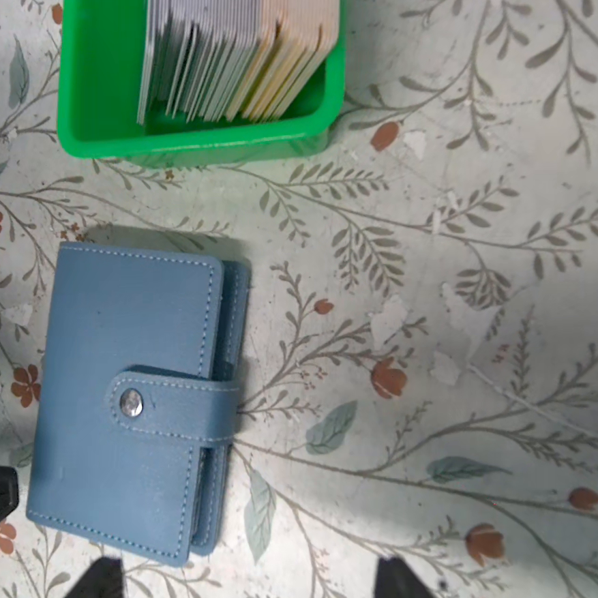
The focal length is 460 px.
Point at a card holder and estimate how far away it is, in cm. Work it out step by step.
Location: (148, 311)
Opposite edges: (122, 548), (156, 252)
Size in pixels = √((156 - 122)² + (548 - 252)²) = 298 px
Physical size ≈ 10.4 cm
Distance from the camera = focal length × physical size / size in pixels = 460 × 10.4 / 298 = 16.1 cm
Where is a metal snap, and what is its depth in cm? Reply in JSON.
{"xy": [130, 403], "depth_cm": 16.6}
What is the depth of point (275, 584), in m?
0.168
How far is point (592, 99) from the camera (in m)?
0.145
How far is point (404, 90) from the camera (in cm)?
16.2
